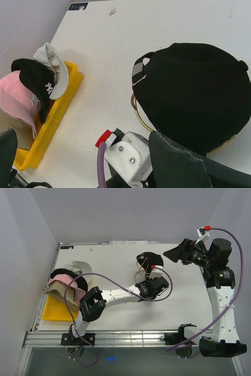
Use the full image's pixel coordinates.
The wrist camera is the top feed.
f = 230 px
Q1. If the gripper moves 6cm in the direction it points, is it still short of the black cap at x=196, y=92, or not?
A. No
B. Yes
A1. B. Yes

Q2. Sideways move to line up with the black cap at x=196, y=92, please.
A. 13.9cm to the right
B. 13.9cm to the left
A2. A. 13.9cm to the right

